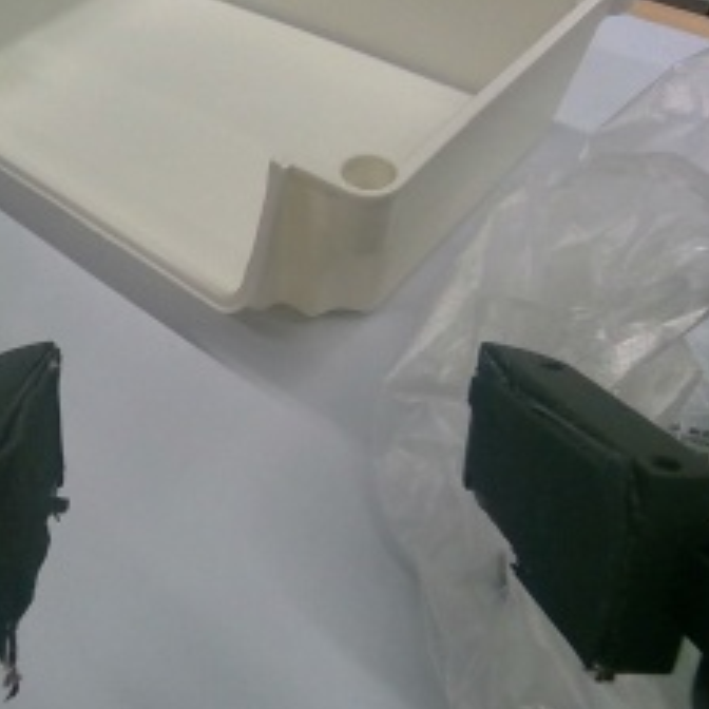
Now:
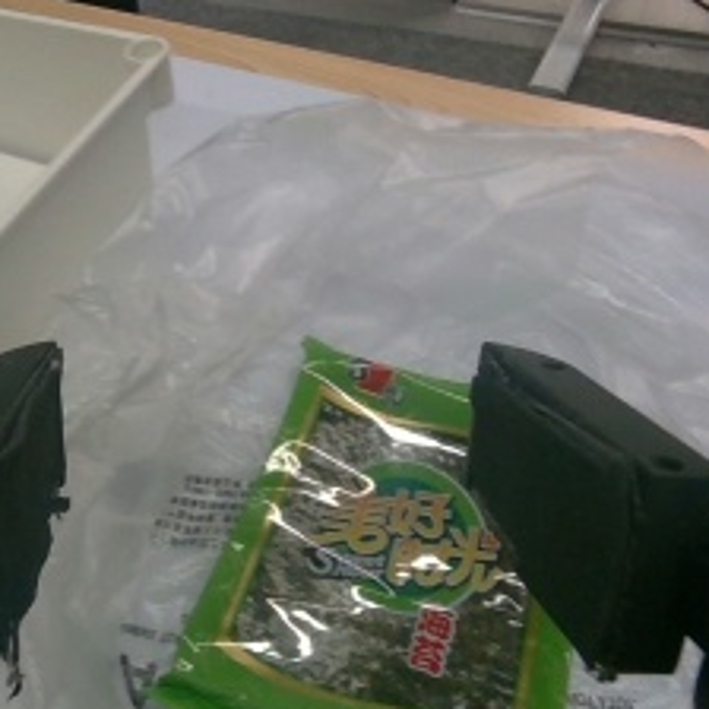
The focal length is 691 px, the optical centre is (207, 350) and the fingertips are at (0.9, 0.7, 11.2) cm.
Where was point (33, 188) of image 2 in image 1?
[512, 73]
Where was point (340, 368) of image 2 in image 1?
out of view
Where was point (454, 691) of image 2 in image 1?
out of view
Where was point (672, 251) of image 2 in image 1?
out of view
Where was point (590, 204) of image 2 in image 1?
out of view
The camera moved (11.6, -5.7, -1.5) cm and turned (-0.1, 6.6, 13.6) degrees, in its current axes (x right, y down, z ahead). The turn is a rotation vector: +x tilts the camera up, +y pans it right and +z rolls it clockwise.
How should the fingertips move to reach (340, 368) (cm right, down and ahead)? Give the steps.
Match in image 1: out of view, so can't triangulate
Estimated depth ≈ 24.6 cm
Right of the camera = (x − centre x) × depth ÷ focal length = (340 − 207) × 24.6 ÷ 691 = 4.7 cm
Down from the camera = (y − centre y) × depth ÷ focal length = (368 − 350) × 24.6 ÷ 691 = 0.6 cm
Offset = (right, down, depth) − fingertips = (4.7, 0.6, 24.6) − (0.9, 0.7, 11.2) = (3.8, -0.1, 13.4) cm
Would closing now pinch that exact spot? no
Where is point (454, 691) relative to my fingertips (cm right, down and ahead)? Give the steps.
Match in image 1: out of view, so can't triangulate
Estimated depth ≈ 19.1 cm
Right of the camera = (x − centre x) × depth ÷ focal length = (454 − 207) × 19.1 ÷ 691 = 6.8 cm
Down from the camera = (y − centre y) × depth ÷ focal length = (691 − 350) × 19.1 ÷ 691 = 9.4 cm
Offset = (right, down, depth) − fingertips = (6.8, 9.4, 19.1) − (0.9, 0.7, 11.2) = (5.9, 8.7, 7.9) cm
Would closing now pinch that exact spot? no
